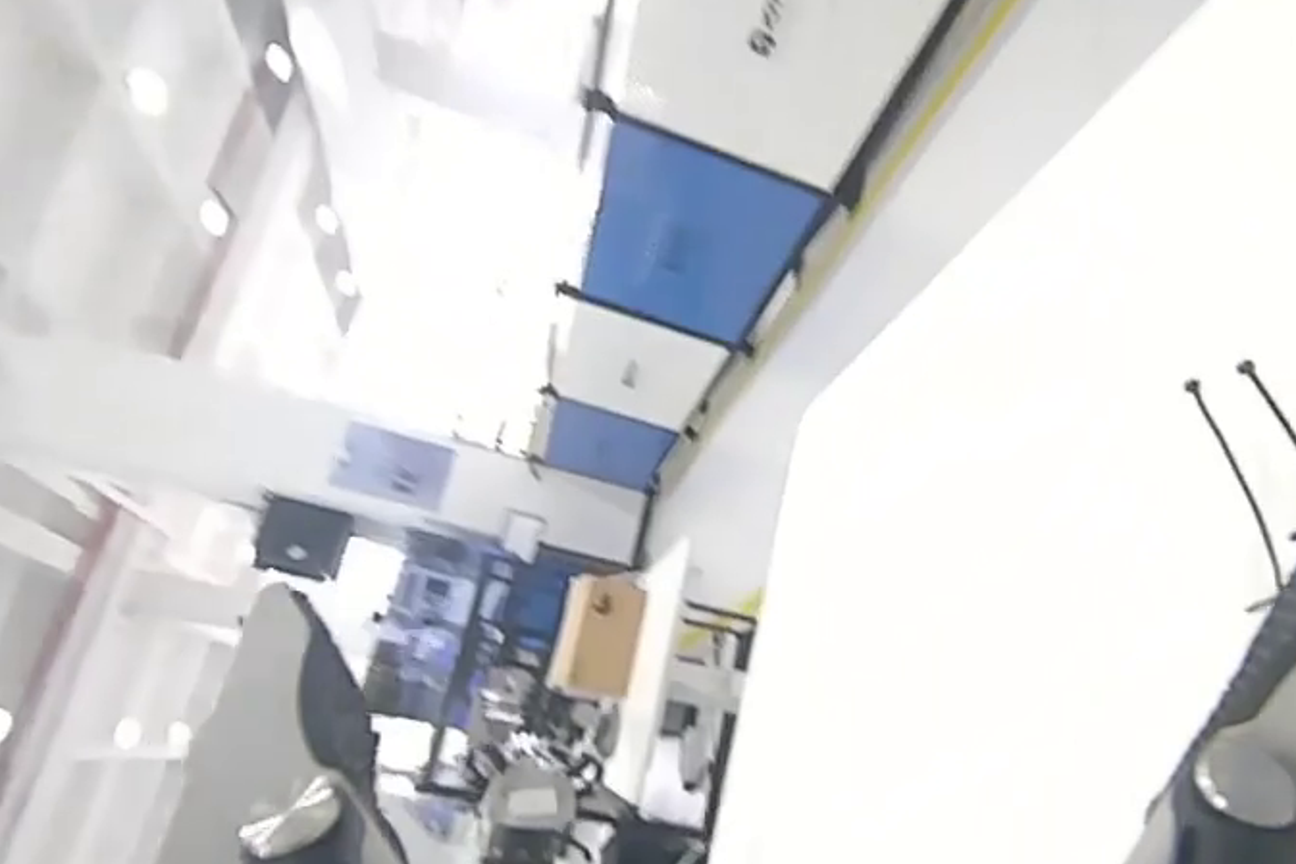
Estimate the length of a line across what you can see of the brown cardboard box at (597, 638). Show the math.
Real span: about 28.5 cm
Edge pixels: (585, 698), (610, 577)
Span in the image = sqrt((610 - 585)^2 + (698 - 577)^2) = 124 px
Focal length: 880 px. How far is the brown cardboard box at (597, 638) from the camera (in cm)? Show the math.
Depth = focal length * real span / span in the image = 880 * 28.5 / 124 = 202.3 cm
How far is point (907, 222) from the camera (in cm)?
255.5
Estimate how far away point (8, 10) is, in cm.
466.8
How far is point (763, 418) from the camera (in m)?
3.56
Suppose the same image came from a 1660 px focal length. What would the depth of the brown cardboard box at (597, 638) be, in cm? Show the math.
Depth = focal length * real span / span in the image = 1660 * 28.5 / 124 = 381.5 cm
